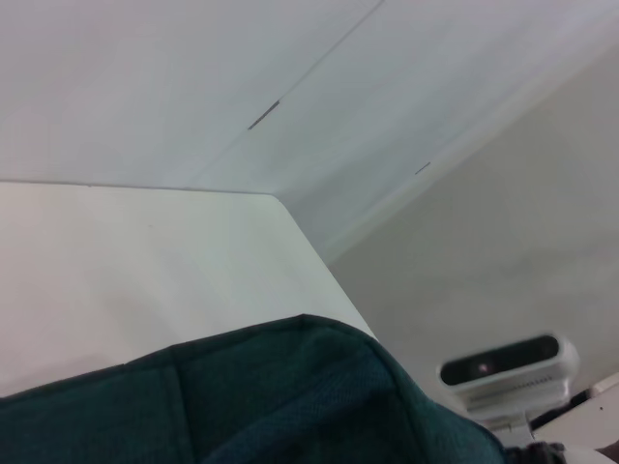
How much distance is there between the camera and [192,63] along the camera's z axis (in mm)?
445

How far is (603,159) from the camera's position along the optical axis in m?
1.440

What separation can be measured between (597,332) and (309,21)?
1.354m

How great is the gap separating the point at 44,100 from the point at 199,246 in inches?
9.75

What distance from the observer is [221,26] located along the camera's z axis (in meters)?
0.425

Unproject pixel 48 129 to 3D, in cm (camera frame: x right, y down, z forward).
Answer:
(-17.9, -7.4, 41.7)

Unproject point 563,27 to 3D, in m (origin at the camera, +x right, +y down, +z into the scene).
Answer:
(0.407, -0.326, 0.932)

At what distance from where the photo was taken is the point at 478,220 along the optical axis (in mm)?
1567

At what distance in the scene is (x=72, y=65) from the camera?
0.373 m

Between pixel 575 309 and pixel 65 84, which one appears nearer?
pixel 65 84

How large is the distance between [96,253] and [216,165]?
0.644 ft

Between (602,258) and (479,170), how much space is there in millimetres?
370

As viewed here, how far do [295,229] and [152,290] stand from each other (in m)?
0.353

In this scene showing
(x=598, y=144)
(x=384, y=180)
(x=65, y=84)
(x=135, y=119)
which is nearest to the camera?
(x=65, y=84)

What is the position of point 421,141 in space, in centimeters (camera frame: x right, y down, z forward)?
(21.0, -16.7, 105.6)

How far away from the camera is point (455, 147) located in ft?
4.226

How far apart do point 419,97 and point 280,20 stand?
40.3cm

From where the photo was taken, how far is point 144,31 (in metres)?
0.384

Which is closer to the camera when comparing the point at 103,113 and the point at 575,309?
the point at 103,113

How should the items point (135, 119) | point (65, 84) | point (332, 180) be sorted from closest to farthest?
point (65, 84) → point (135, 119) → point (332, 180)

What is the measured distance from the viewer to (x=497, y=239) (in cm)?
155.8

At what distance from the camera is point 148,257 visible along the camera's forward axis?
1.727 ft

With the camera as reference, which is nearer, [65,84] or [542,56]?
[65,84]
